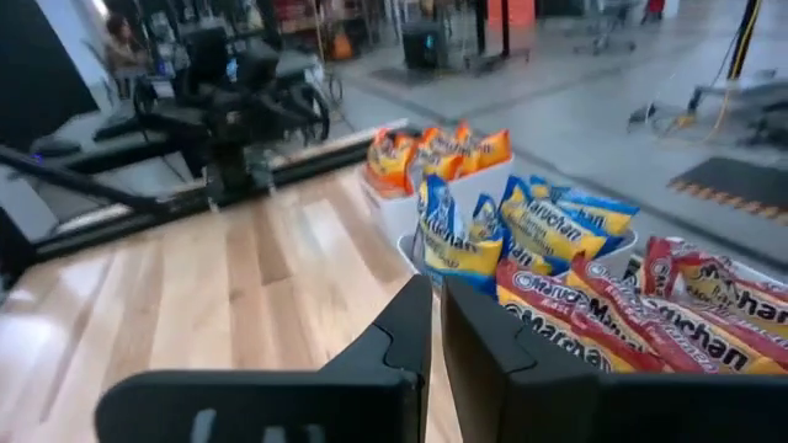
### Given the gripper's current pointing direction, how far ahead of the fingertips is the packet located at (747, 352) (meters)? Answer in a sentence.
The forward offset of the packet located at (747, 352) from the gripper's fingertips along the gripper's axis is 0.074 m.

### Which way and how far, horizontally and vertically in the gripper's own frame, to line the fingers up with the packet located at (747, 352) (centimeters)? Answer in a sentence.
The in-plane displacement from the gripper axis to the packet located at (747, 352) amounts to 17.4 cm right and 8.1 cm down.

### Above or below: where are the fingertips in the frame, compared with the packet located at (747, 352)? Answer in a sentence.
In the frame, the fingertips are above the packet located at (747, 352).

